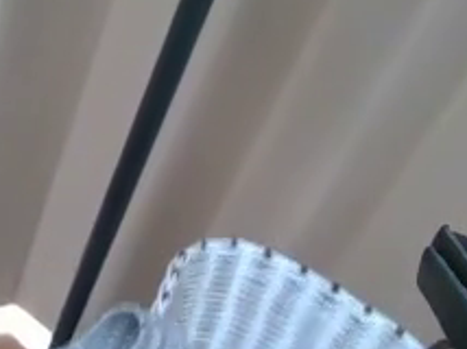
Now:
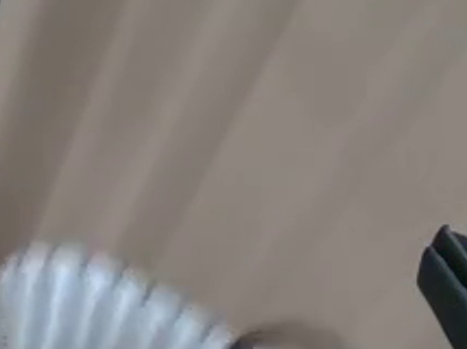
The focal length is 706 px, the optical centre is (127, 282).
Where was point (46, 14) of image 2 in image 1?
[247, 5]
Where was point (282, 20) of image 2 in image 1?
out of view
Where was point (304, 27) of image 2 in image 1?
out of view
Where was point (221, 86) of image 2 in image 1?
[422, 83]
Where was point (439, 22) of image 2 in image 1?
out of view
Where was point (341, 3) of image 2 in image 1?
out of view
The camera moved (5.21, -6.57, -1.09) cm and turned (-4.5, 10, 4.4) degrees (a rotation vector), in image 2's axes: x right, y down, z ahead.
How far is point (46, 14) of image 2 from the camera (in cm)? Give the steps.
Match in image 1: (247, 5)
Lens distortion: small
Without the rotation = (247, 5) rotated by (4.5, -10, -4.4) degrees = (101, -61)
Disparity in y = -61 - 14 = -75 px
Pixels from centre = -61 - 282 = -343 px
Depth = (focal length * move down - pixels from centre * move ahead) / disparity = (706 * (-6.57) - (-343) * (-1.09)) / (-75) = (-4638.42 - 373.87) / (-75) = -5012.29 / (-75) = 66.8 cm
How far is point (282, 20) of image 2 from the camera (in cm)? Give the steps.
Match in image 1: out of view, so can't triangulate
Estimated depth ≈ 66.3 cm
